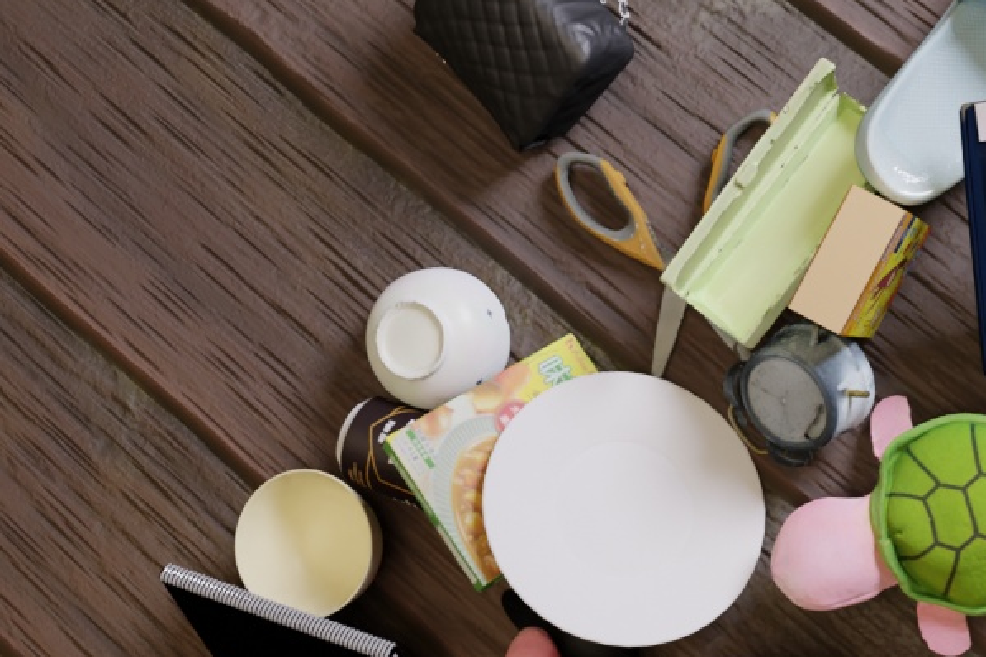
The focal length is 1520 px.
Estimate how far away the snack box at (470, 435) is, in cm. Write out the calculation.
Endpoints: (410, 490), (596, 368)
Actual span: about 16.6 cm
Span in pixels = sqrt((596 - 410)^2 + (490 - 368)^2) = 222 px
Distance = focal length * actual span / span in pixels = 1520 * 16.6 / 222 = 113.7 cm
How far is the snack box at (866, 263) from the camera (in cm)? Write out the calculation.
Endpoints: (893, 203), (826, 329)
Actual span: about 9.8 cm
Span in pixels = sqrt((893 - 826)^2 + (329 - 203)^2) = 143 px
Distance = focal length * actual span / span in pixels = 1520 * 9.8 / 143 = 104.2 cm
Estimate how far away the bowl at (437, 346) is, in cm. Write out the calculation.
Endpoints: (363, 338), (511, 338)
Actual span: about 11.4 cm
Span in pixels = 511 - 363 = 148 px
Distance = focal length * actual span / span in pixels = 1520 * 11.4 / 148 = 117.1 cm
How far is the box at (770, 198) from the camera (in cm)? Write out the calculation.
Endpoints: (852, 99), (660, 375)
Actual span: about 23.5 cm
Span in pixels = sqrt((852 - 660)^2 + (375 - 99)^2) = 336 px
Distance = focal length * actual span / span in pixels = 1520 * 23.5 / 336 = 106.3 cm
